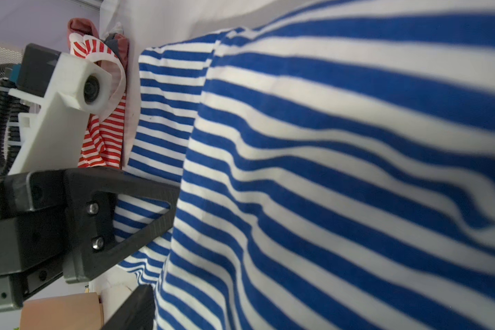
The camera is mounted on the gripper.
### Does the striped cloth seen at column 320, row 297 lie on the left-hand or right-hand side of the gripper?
right

